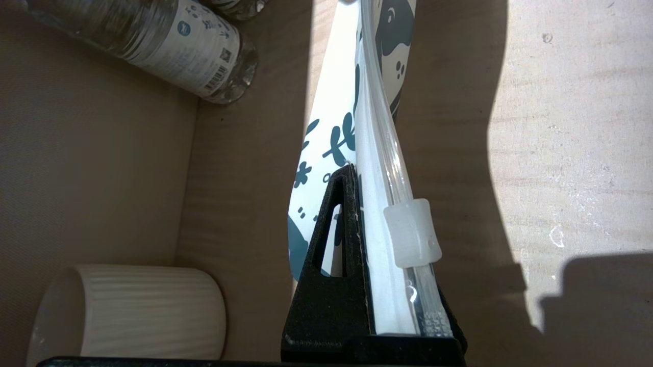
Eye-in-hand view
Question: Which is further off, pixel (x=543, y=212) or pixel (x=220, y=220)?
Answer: Pixel (x=220, y=220).

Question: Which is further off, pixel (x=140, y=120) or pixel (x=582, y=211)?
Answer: Pixel (x=140, y=120).

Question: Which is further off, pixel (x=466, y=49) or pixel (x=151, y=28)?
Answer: Pixel (x=151, y=28).

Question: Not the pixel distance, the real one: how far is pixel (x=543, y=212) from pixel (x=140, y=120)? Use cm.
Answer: About 31.6cm.

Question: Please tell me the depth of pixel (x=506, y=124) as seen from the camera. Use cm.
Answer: About 16.3cm.

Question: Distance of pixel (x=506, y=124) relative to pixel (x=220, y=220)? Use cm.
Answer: About 22.4cm.

